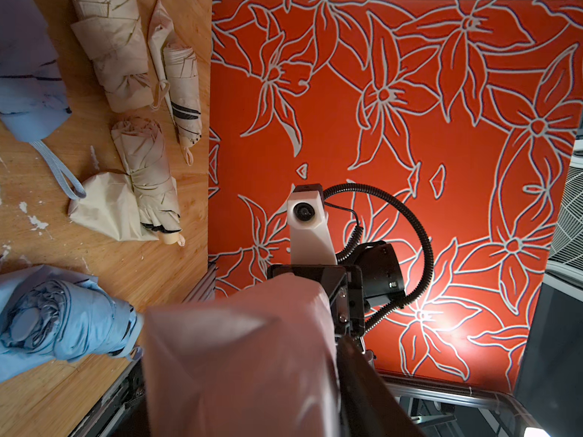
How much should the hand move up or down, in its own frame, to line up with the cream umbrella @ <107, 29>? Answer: 0.123 m up
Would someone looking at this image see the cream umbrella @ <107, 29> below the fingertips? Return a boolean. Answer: False
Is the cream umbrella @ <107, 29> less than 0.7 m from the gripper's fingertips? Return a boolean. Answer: True
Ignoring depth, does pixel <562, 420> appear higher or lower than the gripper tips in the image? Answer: Lower
